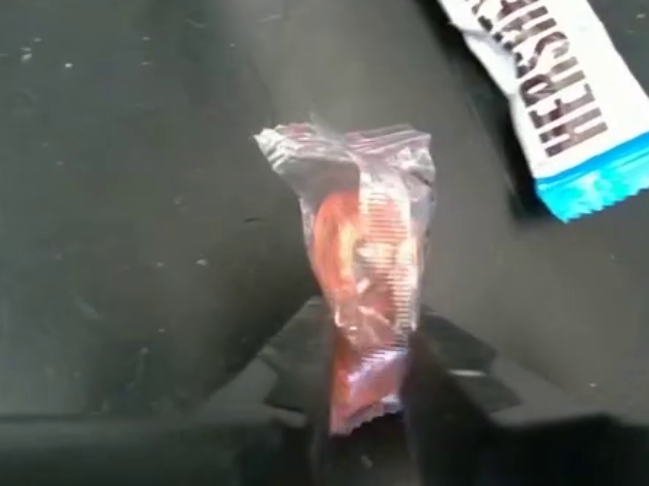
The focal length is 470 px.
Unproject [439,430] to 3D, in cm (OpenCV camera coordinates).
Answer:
(1.9, 3.1, 7.9)

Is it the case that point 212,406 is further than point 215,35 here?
No

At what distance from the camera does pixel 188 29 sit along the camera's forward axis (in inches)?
4.42

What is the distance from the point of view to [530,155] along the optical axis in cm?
10.7

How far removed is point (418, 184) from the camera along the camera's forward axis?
88mm

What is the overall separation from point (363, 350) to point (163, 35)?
87mm

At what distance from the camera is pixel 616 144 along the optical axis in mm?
102

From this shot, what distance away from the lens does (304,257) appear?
0.107 meters

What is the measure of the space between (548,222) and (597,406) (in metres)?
0.043

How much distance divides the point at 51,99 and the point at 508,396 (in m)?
0.114

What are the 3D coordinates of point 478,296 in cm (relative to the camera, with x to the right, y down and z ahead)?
(3.5, 1.2, 10.9)

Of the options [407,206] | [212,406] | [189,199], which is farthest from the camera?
[189,199]

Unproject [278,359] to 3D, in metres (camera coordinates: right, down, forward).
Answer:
(-0.007, 0.018, 0.074)

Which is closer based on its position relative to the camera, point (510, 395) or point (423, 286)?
point (510, 395)

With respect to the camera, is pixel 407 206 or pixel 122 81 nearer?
pixel 407 206

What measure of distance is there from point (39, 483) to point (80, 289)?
7.8 cm

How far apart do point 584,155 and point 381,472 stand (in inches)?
3.25

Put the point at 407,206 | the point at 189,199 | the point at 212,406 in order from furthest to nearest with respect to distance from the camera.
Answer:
1. the point at 189,199
2. the point at 407,206
3. the point at 212,406

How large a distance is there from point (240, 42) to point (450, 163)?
5.8 cm

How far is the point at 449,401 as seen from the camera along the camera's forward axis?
7.4cm

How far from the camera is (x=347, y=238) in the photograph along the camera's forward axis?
86mm

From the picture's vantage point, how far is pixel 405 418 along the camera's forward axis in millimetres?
97

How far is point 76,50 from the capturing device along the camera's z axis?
110mm
